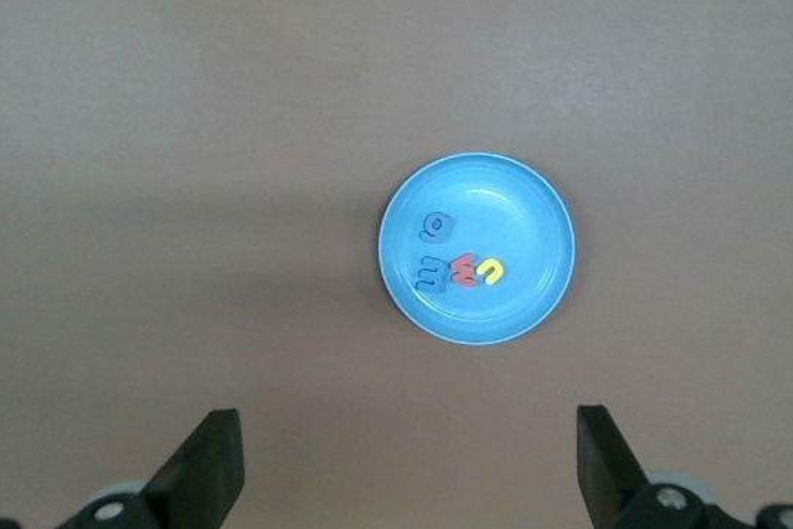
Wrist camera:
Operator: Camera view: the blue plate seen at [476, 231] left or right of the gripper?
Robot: right
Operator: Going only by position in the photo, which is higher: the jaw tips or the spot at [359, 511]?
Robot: the jaw tips
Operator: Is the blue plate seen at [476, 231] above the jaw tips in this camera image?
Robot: yes
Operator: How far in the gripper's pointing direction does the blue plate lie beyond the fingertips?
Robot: 16.6 inches
